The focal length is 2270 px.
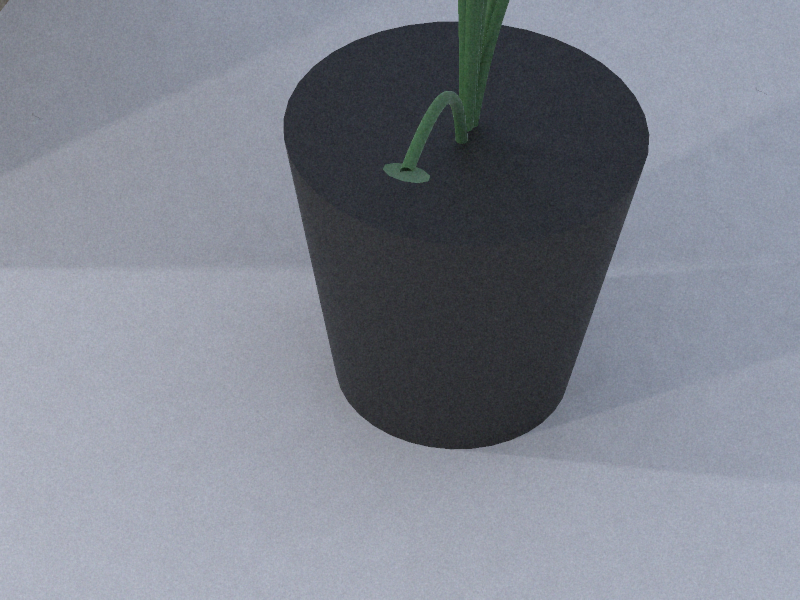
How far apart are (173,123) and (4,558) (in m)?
0.245

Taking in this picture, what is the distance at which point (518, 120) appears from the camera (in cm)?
77.0

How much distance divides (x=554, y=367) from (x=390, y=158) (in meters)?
0.099

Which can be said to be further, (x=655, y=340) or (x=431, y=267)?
(x=655, y=340)

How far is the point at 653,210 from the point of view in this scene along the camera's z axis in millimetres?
911

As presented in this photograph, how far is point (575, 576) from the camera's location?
76.6 centimetres

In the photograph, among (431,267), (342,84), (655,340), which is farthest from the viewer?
(655,340)

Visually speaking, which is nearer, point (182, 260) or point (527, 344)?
point (527, 344)

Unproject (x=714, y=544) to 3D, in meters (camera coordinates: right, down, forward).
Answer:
(0.108, 0.084, 0.778)

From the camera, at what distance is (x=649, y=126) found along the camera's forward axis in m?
0.952

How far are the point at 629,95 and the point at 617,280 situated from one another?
0.379ft

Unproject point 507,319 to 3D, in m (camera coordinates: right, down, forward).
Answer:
(0.036, 0.006, 0.753)

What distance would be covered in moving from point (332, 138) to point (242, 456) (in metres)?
0.122

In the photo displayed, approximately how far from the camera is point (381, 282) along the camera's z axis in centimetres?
74.6

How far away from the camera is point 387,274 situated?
2.433 ft

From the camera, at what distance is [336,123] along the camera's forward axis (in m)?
0.766

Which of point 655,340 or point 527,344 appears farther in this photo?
point 655,340

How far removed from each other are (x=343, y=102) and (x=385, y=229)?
0.224 feet

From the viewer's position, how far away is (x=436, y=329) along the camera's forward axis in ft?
2.479

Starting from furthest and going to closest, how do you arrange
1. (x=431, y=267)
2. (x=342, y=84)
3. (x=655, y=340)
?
(x=655, y=340)
(x=342, y=84)
(x=431, y=267)

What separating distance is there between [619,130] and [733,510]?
5.48 inches

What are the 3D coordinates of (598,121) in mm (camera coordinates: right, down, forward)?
(67, -61, 771)

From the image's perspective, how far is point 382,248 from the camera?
2.402ft
